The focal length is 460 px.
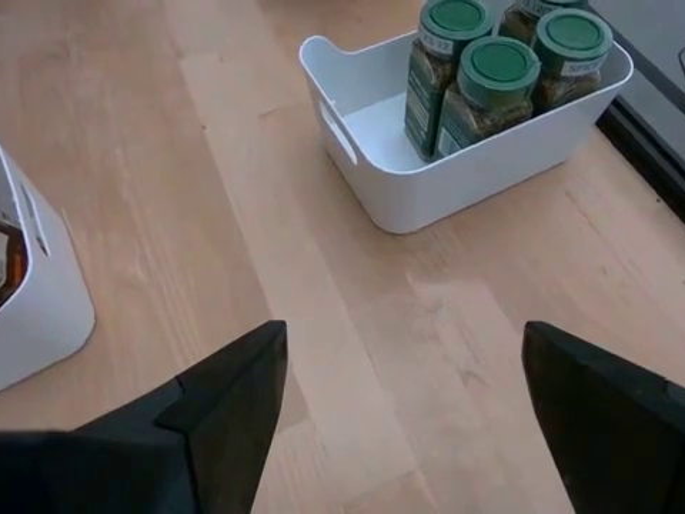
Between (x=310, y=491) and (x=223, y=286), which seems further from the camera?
(x=223, y=286)

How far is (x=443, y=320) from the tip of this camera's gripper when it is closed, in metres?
0.201

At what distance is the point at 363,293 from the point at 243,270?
86 mm

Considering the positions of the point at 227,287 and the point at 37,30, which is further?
the point at 37,30

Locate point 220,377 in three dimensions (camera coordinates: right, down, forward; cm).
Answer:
(-2.0, 2.0, 7.6)

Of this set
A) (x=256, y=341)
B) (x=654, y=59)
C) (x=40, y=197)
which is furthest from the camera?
(x=654, y=59)

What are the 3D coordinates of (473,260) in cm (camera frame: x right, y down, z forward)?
(9.2, 0.3, 32.1)

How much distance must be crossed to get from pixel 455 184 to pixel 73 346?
0.867ft

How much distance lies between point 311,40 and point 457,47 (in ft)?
0.331

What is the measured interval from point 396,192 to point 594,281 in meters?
0.154

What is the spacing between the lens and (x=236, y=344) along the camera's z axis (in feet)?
0.299

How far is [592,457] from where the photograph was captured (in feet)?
0.252

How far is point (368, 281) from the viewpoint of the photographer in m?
0.318

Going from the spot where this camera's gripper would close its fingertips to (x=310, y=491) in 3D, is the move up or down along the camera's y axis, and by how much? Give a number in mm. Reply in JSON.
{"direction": "down", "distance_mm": 112}

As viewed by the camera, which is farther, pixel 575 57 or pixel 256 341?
pixel 575 57

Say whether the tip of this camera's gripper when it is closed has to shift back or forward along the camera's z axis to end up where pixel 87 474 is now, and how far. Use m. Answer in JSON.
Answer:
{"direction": "back", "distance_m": 0.066}

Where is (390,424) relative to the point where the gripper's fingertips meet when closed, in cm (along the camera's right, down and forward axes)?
(1.3, 8.0, 16.3)

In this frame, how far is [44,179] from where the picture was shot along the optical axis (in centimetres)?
37.6

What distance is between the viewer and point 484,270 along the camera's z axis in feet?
1.039

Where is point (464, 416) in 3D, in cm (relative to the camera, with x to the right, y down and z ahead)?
(7.3, 9.5, 27.2)

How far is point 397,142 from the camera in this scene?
0.370 meters

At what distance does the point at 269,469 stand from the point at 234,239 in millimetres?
158

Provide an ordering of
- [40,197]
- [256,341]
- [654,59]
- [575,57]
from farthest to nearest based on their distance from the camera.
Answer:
[654,59], [40,197], [575,57], [256,341]

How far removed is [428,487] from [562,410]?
19.6 centimetres

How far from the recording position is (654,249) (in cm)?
31.7

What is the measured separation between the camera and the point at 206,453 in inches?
2.56

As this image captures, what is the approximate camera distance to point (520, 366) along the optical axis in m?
0.284
